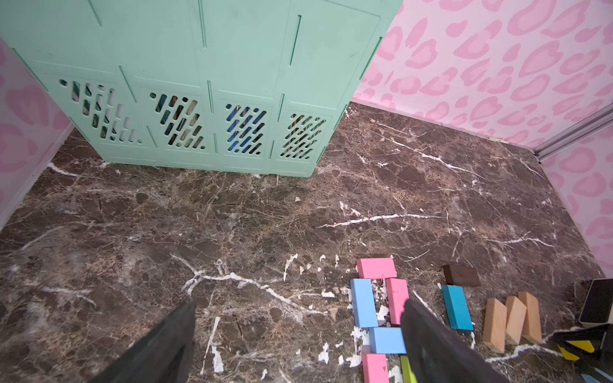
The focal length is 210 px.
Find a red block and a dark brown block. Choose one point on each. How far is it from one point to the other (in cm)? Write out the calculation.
Red block: pixel (373, 267), depth ~ 34.1 cm
Dark brown block: pixel (460, 275), depth ~ 38.6 cm
Offset across the image ~ 17.6 cm
Depth offset = 38.6 - 34.1 = 4.5 cm
Straight-line distance = sqrt(offset across the image**2 + depth offset**2) = sqrt(17.6**2 + 4.5**2) = 18.2 cm
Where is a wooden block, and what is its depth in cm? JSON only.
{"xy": [495, 325], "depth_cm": 35.0}
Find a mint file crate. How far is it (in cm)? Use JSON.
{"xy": [194, 84], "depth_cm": 23.1}
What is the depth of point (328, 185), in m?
0.41
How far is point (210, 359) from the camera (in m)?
0.25
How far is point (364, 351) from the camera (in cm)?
29.8
